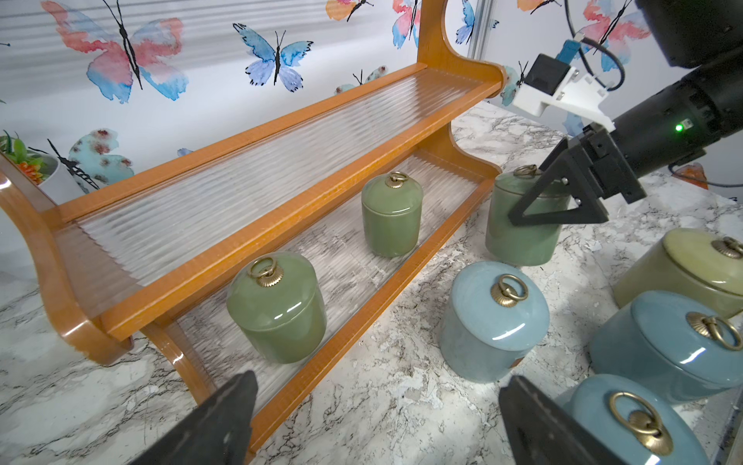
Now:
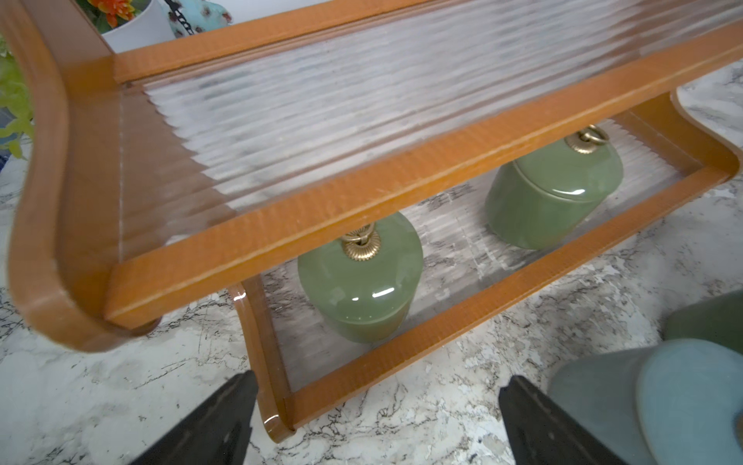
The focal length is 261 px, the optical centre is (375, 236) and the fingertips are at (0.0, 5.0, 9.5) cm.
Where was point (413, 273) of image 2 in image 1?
[314, 290]
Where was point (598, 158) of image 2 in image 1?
[407, 188]
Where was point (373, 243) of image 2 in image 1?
[277, 273]
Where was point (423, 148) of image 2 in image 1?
[300, 194]
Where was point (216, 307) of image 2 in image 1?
[157, 397]
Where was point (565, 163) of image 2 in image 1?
[391, 195]
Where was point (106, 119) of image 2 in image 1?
[66, 243]
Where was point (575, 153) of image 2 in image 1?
[393, 188]
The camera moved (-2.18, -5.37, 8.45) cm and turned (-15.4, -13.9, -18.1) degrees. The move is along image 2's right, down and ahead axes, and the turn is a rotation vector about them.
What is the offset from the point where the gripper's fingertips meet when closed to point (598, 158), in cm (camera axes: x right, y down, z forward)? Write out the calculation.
In image 1: (407, 188)
Lens distortion: small
With the camera's turn undone = (407, 188) rotated by (15.4, 13.9, 18.1) degrees = (508, 130)
Disparity in x = 508 - 598 = -90 px
Pixels from centre = 508 - 375 = 133 px
Depth = (focal length * move right - pixels from centre * move ahead) / disparity = (261 * (-2.18) - 133 * 8.45) / (-90) = (-568.98 - 1123.85) / (-90) = -1692.83 / (-90) = 18.8 cm
Right of the camera ~ 16.1 cm
Down from the camera ~ -5.3 cm
From the fingertips = (right, down, depth) - fingertips = (16.1, -5.3, 18.8) - (0.0, 5.0, 9.5) = (16.1, -10.3, 9.3) cm
Would the fingertips close on that exact spot? no
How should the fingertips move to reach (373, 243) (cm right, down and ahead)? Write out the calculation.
In image 1: (277, 273)
Lens distortion: small
With the camera's turn undone = (277, 273) rotated by (15.4, 13.9, 18.1) degrees = (348, 182)
Disparity in y = 182 - 243 = -61 px
Pixels from centre = 182 - 236 = -54 px
Depth = (focal length * move down - pixels from centre * move ahead) / disparity = (261 * (-5.37) - (-54) * 8.45) / (-61) = (-1401.57 - (-456.3)) / (-61) = -945.27 / (-61) = 15.5 cm
Right of the camera = (x - centre x) * depth / focal length = (373 - 375) * 15.5 / 261 = -0.1 cm
Down from the camera = (y - centre y) * depth / focal length = (243 - 236) * 15.5 / 261 = 0.4 cm
From the fingertips = (right, down, depth) - fingertips = (-0.1, 0.4, 15.5) - (0.0, 5.0, 9.5) = (-0.1, -4.6, 6.0) cm
Would the fingertips close on that exact spot? no
